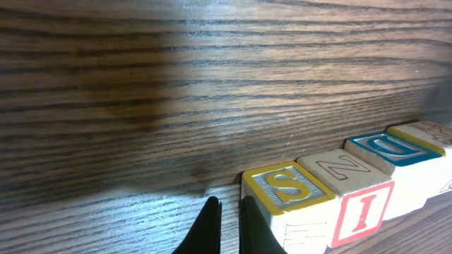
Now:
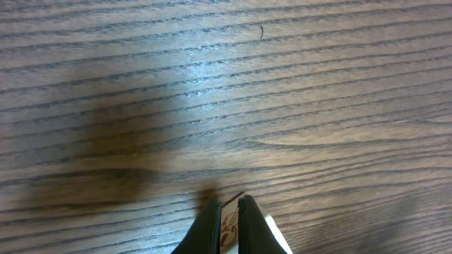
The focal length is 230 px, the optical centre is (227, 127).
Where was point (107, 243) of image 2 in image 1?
[29, 87]
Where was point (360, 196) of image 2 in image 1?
[395, 72]
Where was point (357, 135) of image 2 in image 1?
out of view
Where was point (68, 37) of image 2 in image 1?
out of view
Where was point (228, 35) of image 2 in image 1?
out of view
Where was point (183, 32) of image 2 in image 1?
out of view
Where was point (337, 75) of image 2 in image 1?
out of view
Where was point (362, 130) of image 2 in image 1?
out of view
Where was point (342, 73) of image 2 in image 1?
out of view
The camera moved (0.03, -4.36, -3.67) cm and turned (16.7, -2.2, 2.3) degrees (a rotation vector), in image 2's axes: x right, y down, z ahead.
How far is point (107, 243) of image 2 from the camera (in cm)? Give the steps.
In image 1: (29, 87)
Lens distortion: small
Corrected for the turn = (29, 87) rotated by (-16.7, 2.2, -2.3) degrees = (44, 162)
Shift in y = 162 - 243 = -81 px
Pixels from centre = 162 - 127 = 35 px
Depth = (focal length * move down - pixels from centre * move ahead) / shift = (230 * (-4.36) - 35 * (-3.67)) / (-81) = (-1002.8 - (-128.45)) / (-81) = -874.35 / (-81) = 10.8 cm
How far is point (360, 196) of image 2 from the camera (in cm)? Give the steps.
In image 1: (395, 72)
Lens distortion: small
Corrected for the turn = (395, 72) rotated by (-16.7, 2.2, -2.3) degrees = (402, 133)
Shift in y = 133 - 196 = -63 px
Pixels from centre = 133 - 127 = 6 px
Depth = (focal length * move down - pixels from centre * move ahead) / shift = (230 * (-4.36) - 6 * (-3.67)) / (-63) = (-1002.8 - (-22.02)) / (-63) = -980.78 / (-63) = 15.6 cm
